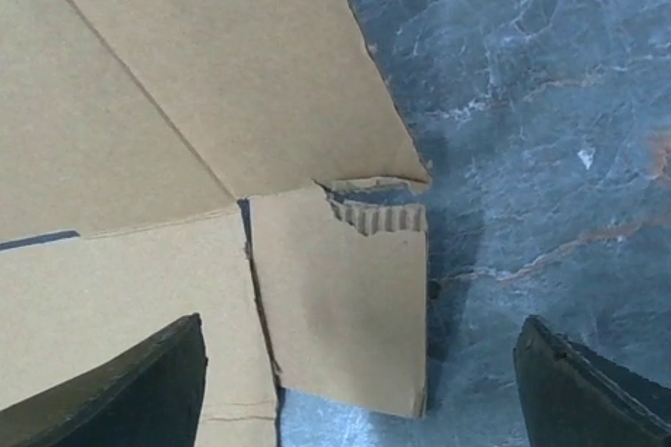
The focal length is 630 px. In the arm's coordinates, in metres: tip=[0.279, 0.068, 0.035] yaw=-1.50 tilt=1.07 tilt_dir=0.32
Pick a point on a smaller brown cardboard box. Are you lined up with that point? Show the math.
Smaller brown cardboard box: pixel (63, 80)
Spot straight below the gripper: (394, 328)
Error right in the image ≈ -0.060 m
Error up in the image ≈ 0.059 m
Image right, in the arm's axes = (cos(yaw), sin(yaw)) = (cos(-1.50), sin(-1.50)) = (0.071, -0.997)
Image up, in the arm's axes = (-sin(yaw), cos(yaw)) = (0.997, 0.071)
Move = error right * image right + error up * image up = -0.060 * (0.071, -0.997) + 0.059 * (0.997, 0.071) = (0.055, 0.064) m
Target = tip + move = (0.279, 0.068) + (0.055, 0.064) = (0.334, 0.132) m
Length of the move = sqrt(0.055^2 + 0.064^2) = 0.084 m
Lined up (within 0.02 m)? 0.084 >= 0.02, so no
